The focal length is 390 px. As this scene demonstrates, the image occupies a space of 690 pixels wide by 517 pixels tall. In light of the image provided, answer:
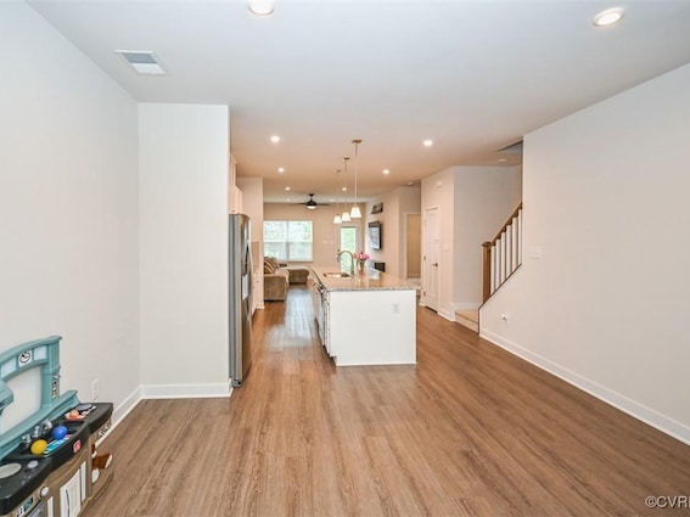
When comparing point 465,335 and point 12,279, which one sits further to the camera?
point 465,335

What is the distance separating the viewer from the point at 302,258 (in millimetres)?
13987

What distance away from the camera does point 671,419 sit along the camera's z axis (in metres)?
3.00

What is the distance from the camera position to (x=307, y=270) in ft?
40.7

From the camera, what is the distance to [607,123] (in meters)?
3.59

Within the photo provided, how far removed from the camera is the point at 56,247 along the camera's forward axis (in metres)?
2.26

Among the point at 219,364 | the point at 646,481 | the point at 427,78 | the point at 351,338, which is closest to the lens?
the point at 646,481

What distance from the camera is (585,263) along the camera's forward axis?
3832 mm

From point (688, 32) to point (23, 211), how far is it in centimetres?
392

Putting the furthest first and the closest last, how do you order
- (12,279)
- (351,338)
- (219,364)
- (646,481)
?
(351,338)
(219,364)
(646,481)
(12,279)

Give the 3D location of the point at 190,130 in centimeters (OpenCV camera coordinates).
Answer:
(-142, -117, 355)

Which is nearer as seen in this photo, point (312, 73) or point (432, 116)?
point (312, 73)

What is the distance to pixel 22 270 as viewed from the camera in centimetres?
197

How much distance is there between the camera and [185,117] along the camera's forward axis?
3546 millimetres

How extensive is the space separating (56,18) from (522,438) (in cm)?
399

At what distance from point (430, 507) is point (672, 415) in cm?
216

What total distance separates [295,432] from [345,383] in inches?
43.3

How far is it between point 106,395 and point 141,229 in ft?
4.71

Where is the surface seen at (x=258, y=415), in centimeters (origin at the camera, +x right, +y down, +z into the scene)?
(-72, 130, 321)

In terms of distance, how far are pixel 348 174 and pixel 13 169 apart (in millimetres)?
6167

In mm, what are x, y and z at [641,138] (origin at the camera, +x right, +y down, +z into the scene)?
(2404, -978, 3265)

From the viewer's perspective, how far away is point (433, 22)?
2.25 m
